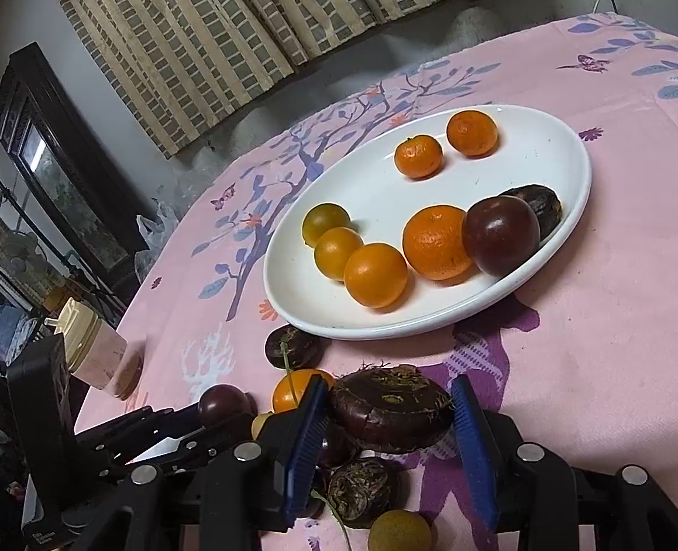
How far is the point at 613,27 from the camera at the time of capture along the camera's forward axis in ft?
1.08

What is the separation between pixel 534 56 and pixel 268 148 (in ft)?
1.70

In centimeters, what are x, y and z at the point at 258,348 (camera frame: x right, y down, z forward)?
(-6.4, 5.7, 27.8)

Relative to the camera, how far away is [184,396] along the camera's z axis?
299mm

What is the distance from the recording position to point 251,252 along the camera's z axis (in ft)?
1.31

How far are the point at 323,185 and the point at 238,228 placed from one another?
0.18 metres

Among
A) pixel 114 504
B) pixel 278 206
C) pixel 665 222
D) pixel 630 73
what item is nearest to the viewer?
pixel 114 504

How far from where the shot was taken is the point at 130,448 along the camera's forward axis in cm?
19.0

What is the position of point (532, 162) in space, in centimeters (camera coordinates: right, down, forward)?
(14.5, -8.9, 23.8)

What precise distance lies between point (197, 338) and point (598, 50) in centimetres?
60.8

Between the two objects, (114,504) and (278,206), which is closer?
(114,504)

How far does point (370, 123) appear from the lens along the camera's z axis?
46.8cm

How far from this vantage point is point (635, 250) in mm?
146

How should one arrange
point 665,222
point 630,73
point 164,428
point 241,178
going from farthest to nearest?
1. point 241,178
2. point 630,73
3. point 164,428
4. point 665,222

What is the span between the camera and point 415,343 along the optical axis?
199mm

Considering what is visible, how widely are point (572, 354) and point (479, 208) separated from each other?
85 millimetres

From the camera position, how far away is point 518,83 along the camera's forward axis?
35.6 centimetres

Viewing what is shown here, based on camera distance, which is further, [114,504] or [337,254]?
[337,254]

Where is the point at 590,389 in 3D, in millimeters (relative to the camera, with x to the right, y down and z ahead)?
(108, 49, 123)

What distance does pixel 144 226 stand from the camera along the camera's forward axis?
1366 mm

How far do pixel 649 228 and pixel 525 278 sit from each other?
0.09 metres

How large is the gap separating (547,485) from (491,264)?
122 mm

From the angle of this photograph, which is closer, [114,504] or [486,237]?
[114,504]
